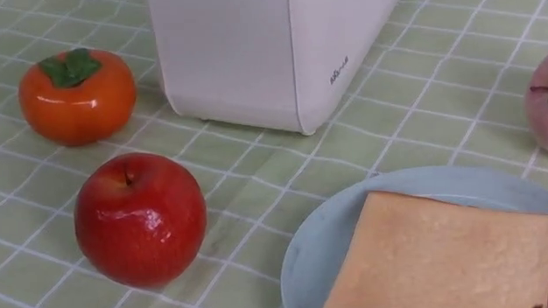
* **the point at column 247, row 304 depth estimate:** 471 mm.
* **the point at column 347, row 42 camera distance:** 579 mm.
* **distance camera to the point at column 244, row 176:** 569 mm.
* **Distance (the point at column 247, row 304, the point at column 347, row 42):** 214 mm.
